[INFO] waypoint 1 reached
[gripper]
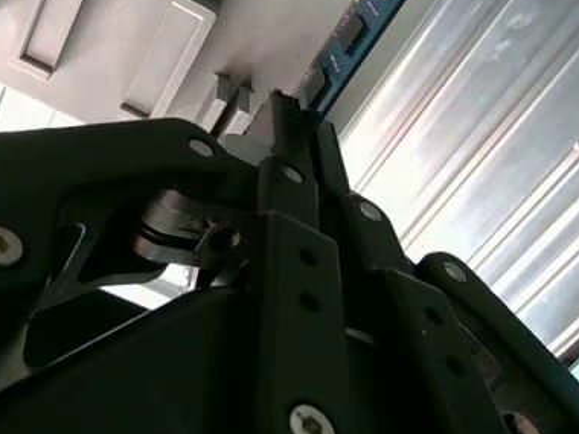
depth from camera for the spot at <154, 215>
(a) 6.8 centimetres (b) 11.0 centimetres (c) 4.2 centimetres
b
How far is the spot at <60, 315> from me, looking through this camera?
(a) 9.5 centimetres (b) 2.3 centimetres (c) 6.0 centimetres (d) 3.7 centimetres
a
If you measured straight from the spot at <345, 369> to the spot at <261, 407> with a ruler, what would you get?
1.6 centimetres
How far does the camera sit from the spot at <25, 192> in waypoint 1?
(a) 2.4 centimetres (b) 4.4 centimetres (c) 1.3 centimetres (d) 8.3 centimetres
d
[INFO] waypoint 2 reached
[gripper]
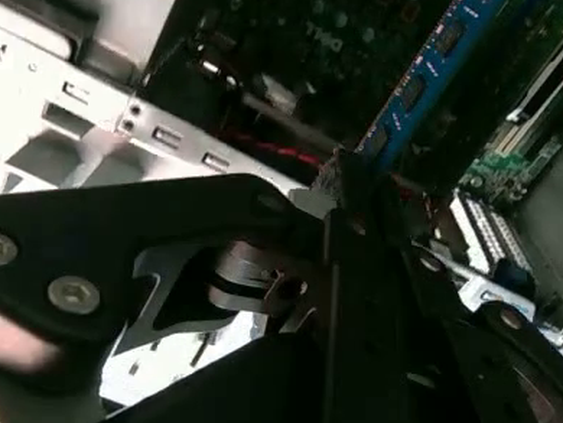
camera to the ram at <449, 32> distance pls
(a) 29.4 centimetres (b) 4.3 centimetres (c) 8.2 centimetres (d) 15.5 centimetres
d
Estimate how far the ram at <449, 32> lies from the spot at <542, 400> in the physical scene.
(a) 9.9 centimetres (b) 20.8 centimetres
a
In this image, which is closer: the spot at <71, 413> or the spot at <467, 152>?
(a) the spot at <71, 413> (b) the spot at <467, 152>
a
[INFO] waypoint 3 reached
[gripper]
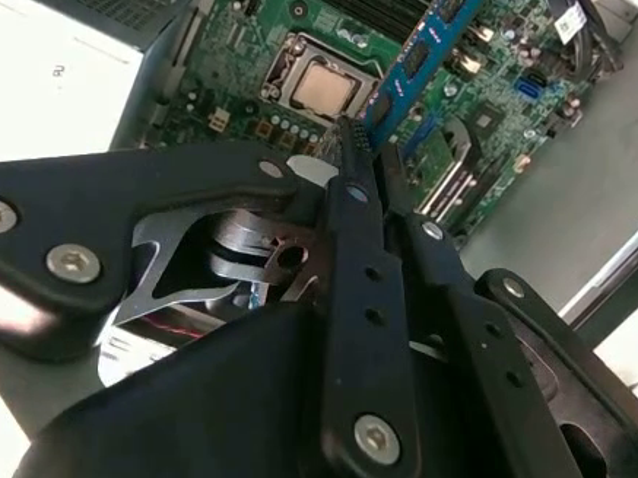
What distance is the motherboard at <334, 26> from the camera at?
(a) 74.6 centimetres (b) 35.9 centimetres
b
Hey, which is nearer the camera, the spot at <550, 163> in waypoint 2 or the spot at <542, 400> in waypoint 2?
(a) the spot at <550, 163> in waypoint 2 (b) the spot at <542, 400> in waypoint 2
b
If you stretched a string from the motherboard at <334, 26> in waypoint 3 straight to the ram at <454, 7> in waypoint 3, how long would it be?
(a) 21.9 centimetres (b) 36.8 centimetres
a
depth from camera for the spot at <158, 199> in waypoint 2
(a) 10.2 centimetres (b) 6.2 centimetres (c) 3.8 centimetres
a
